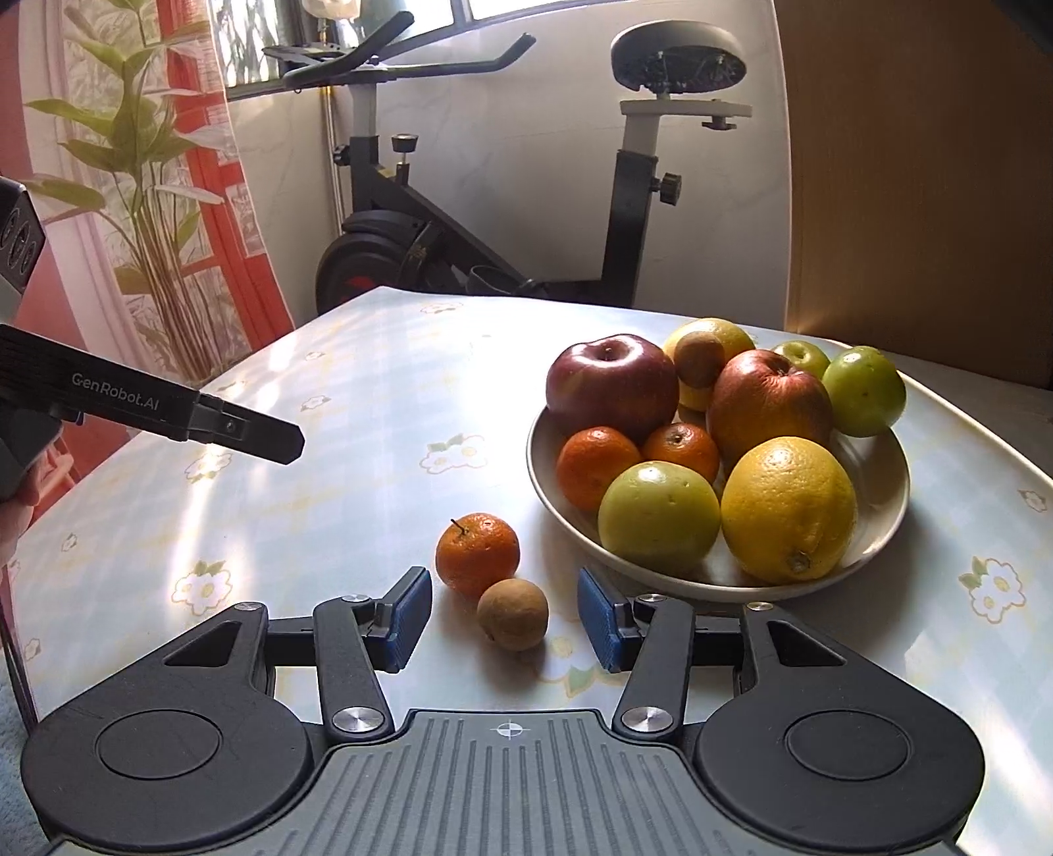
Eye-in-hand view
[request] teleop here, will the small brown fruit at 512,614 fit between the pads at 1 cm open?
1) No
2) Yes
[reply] 1
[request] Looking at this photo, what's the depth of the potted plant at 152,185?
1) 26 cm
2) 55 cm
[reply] 2
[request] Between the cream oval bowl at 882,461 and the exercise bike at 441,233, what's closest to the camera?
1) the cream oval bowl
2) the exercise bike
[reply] 1
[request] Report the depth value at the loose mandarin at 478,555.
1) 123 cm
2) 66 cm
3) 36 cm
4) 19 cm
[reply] 4
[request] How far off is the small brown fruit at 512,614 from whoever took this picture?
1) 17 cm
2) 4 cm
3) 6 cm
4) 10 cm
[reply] 1
